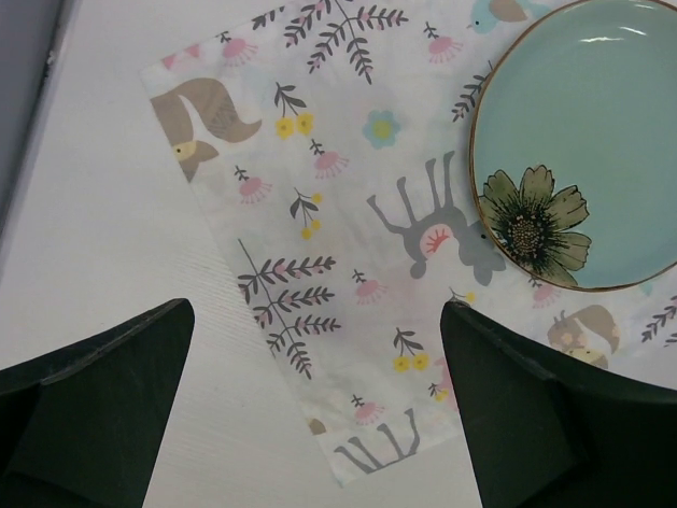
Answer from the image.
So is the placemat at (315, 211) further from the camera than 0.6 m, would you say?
No

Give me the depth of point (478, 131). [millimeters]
294 mm

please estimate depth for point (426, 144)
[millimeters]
302 mm

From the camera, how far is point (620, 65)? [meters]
0.300 m

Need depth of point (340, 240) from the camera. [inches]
12.2 in

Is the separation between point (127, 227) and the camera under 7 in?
No

